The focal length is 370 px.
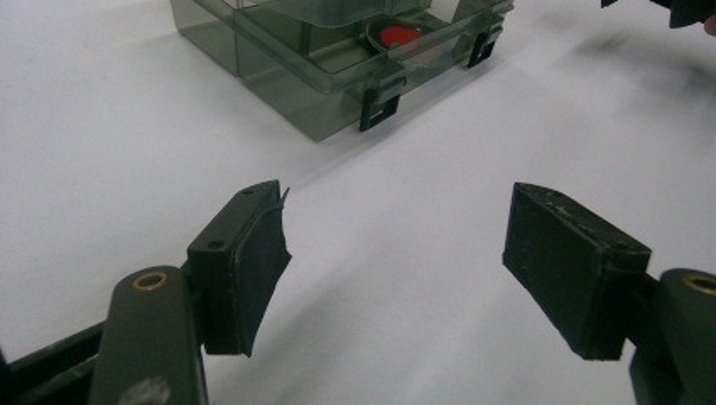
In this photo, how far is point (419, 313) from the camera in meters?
0.142

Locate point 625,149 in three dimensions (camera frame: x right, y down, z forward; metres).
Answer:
(0.178, -0.035, 0.241)

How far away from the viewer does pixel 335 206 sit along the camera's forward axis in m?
0.165

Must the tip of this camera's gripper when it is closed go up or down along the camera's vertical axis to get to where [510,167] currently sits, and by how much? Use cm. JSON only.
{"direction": "up", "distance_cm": 2.2}

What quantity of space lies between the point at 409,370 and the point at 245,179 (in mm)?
104

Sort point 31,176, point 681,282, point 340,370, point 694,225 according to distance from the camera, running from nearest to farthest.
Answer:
point 681,282 → point 340,370 → point 31,176 → point 694,225

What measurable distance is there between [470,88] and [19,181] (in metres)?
0.245

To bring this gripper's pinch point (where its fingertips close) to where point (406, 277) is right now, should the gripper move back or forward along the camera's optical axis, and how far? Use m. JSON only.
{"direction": "forward", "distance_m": 0.039}

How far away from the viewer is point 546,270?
0.275 ft

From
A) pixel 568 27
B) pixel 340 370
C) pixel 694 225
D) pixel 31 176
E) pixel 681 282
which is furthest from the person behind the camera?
pixel 568 27

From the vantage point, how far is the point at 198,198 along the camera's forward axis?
15.4cm

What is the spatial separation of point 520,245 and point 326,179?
0.330 feet

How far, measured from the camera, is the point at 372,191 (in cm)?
17.5

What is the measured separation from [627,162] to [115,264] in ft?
0.926

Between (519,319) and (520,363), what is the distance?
1.8 cm

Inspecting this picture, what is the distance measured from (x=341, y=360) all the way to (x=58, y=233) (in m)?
0.112

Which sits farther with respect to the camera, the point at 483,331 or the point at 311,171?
the point at 311,171

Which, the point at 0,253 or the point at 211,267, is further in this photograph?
the point at 0,253

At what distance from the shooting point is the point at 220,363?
0.117m

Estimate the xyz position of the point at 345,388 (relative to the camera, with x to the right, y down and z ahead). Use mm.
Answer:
(-4, 61, 120)

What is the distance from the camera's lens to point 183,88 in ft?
0.634

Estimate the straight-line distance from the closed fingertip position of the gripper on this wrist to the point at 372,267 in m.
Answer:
0.046

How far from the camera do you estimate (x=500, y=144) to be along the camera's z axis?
21.8cm

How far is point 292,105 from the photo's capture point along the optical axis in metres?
0.181

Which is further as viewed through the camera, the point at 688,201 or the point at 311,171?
the point at 688,201

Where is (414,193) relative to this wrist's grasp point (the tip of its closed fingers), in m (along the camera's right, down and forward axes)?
(0.018, -0.007, 0.068)

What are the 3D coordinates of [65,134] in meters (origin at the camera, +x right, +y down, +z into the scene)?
(-0.129, -0.030, 0.160)
